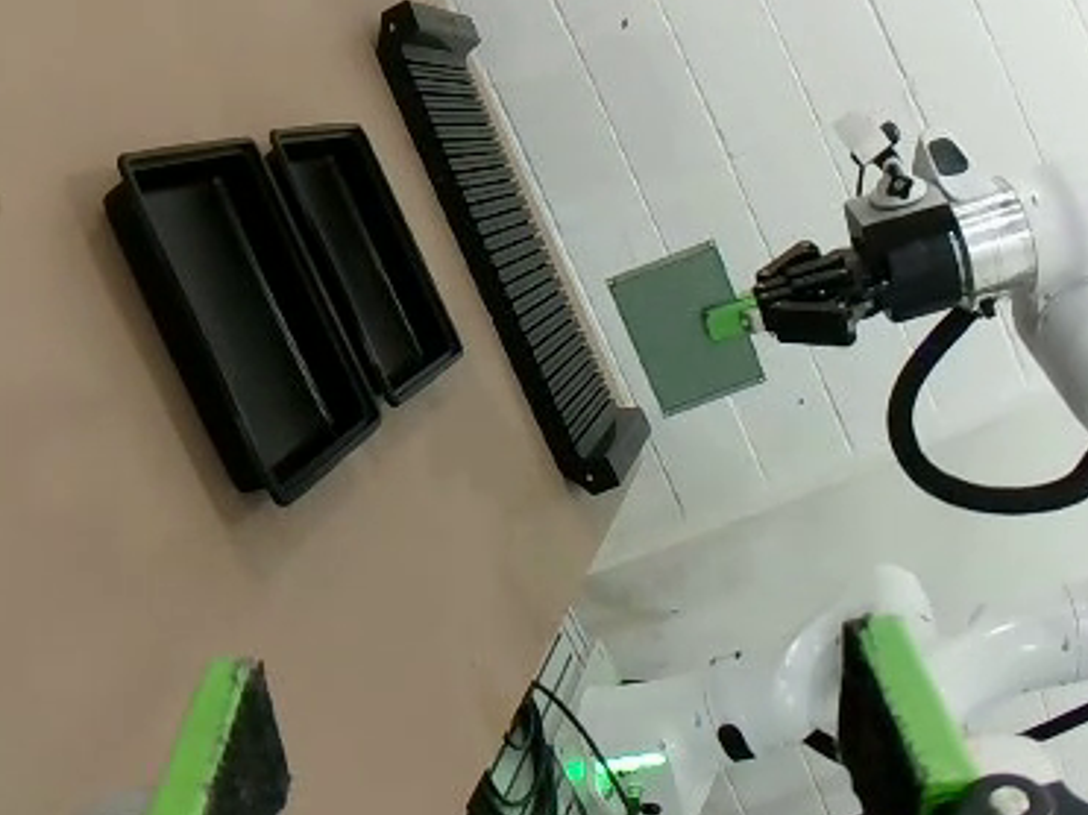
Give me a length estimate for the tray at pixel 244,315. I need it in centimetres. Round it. It's 19 cm long.
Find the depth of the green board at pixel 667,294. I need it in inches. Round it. It's roughly 28 in from the lens.
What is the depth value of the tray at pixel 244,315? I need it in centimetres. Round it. The camera is 57 cm from the tray at pixel 244,315.
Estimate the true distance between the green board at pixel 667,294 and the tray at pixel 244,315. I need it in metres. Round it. About 0.28 m, straight-line.
